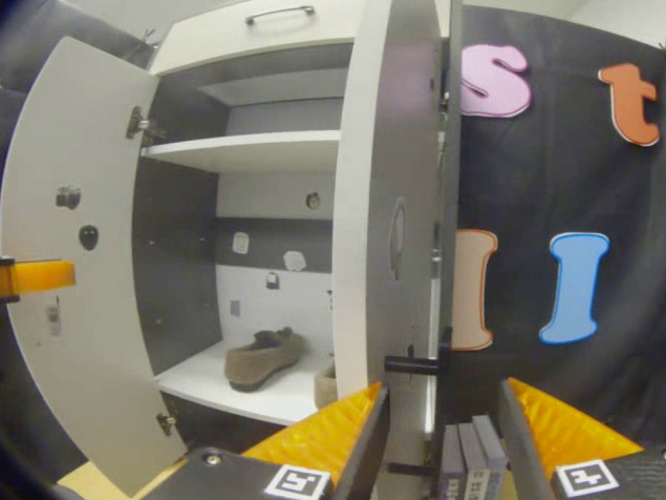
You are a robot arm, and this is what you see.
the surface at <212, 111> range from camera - 67.9 cm
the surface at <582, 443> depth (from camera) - 6.9 cm
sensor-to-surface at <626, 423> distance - 61.0 cm
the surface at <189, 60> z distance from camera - 46.2 cm
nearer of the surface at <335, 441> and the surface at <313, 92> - the surface at <335, 441>
